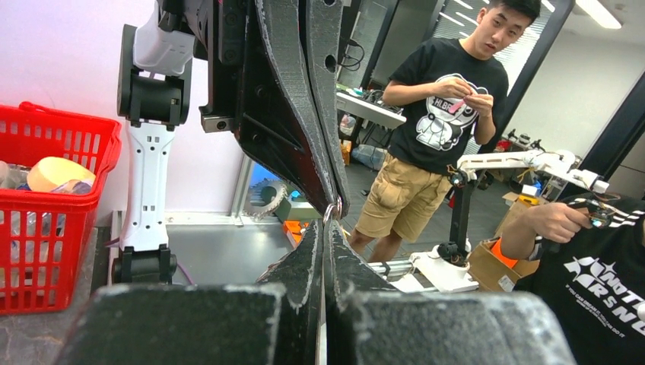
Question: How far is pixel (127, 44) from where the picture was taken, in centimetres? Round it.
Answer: Around 44 cm.

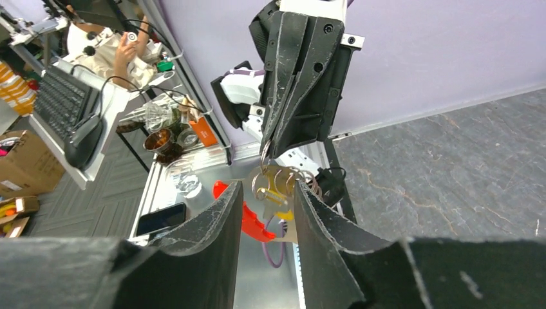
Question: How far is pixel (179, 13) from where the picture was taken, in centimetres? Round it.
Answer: Around 61 cm.

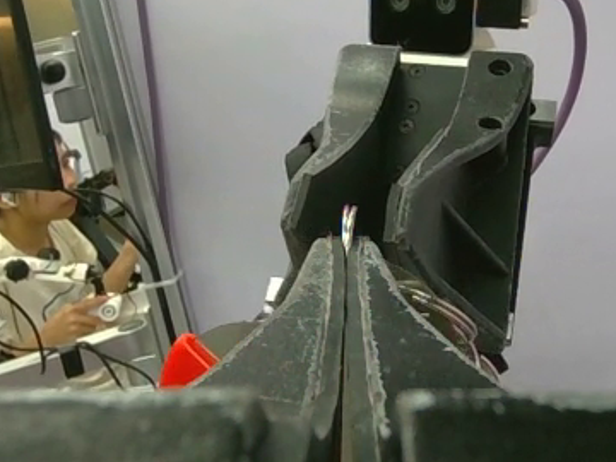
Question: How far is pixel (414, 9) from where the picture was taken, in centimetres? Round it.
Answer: Around 28 cm.

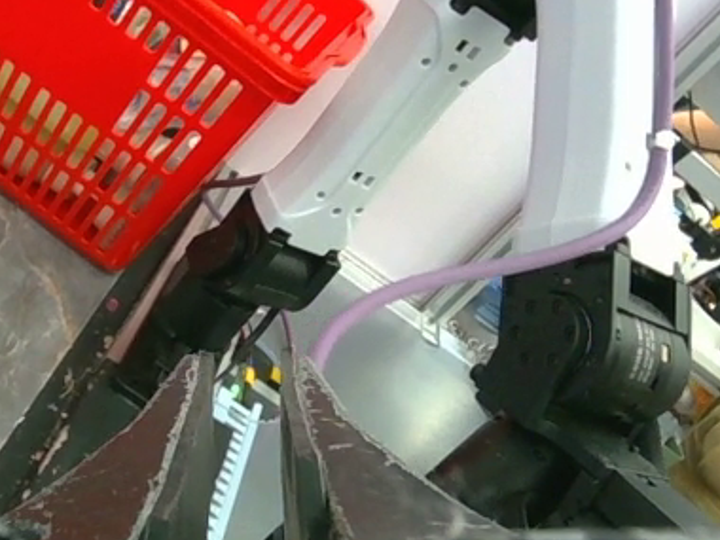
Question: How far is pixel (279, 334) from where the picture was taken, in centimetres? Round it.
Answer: Around 76 cm.

